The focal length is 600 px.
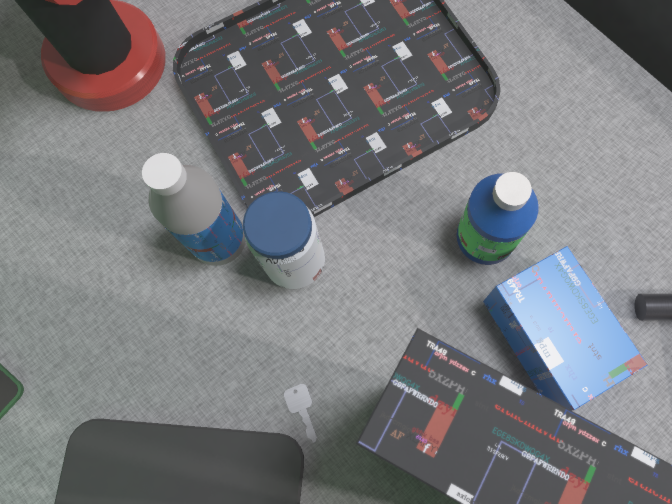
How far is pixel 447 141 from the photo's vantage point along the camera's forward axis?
0.639 m

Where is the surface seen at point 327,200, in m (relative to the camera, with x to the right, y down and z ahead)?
(-0.008, -0.053, 0.622)

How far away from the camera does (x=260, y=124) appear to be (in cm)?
66.5

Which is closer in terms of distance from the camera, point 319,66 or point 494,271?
point 494,271

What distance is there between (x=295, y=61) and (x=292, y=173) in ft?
0.449

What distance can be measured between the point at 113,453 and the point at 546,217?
18.93 inches

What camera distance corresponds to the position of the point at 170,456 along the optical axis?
1.859 feet

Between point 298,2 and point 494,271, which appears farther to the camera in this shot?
point 298,2

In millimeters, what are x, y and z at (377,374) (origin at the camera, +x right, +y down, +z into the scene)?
(41, 119, 584)

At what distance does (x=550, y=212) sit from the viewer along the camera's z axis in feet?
2.031

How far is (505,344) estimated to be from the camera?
584 millimetres

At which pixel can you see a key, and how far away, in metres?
(300,406), 0.578 metres

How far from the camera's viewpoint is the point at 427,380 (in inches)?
10.59

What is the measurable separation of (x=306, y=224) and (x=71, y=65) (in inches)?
13.40

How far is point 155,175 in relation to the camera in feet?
1.542

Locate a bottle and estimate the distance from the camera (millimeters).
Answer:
[497, 217], 511 millimeters

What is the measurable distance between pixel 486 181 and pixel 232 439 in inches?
13.06

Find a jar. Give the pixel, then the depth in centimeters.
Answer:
(284, 239), 50.3 centimeters

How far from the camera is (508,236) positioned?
0.521m
